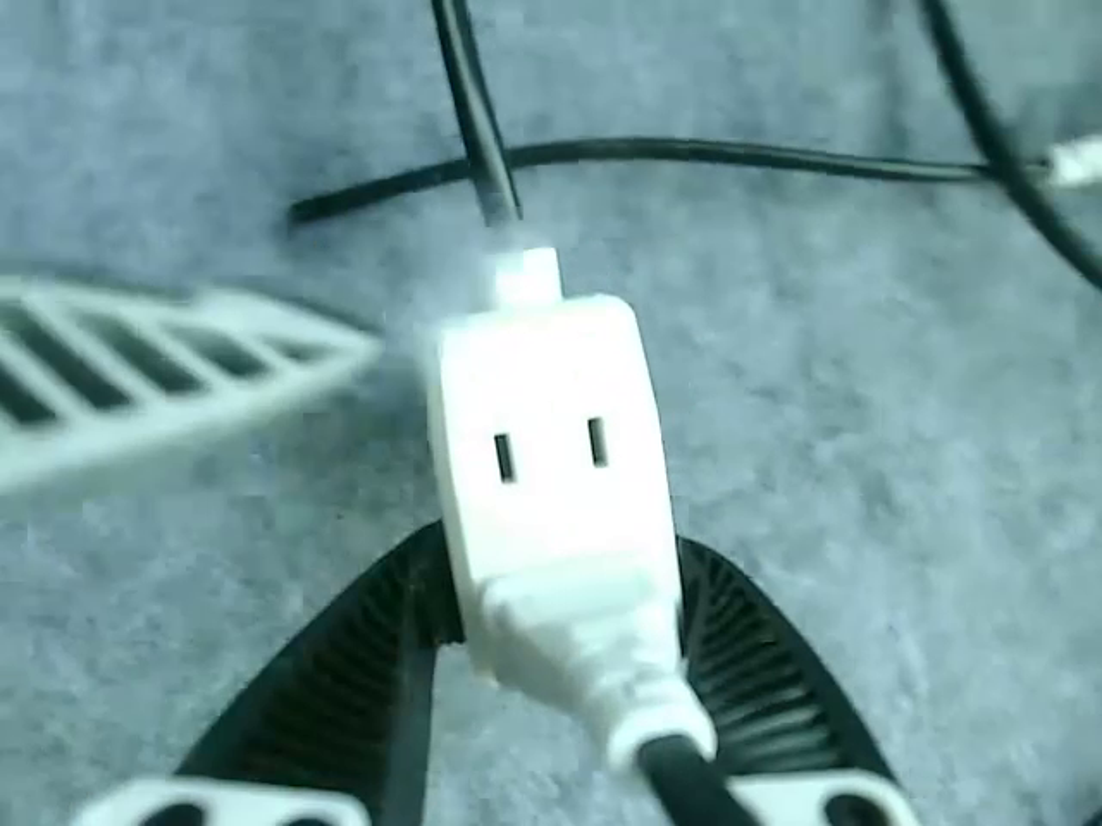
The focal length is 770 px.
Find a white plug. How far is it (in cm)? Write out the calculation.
Pixel: (544, 434)
Endpoints: (450, 554), (670, 514)
Size in the image = sqrt((670 - 450)**2 + (554 - 514)**2) = 224 px
Actual size ~ 2.9 cm
Depth = focal length * actual size / size in the image = 770 * 2.9 / 224 = 10.0 cm
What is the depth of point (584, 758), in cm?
15.8
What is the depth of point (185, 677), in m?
0.142
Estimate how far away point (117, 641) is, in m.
0.139
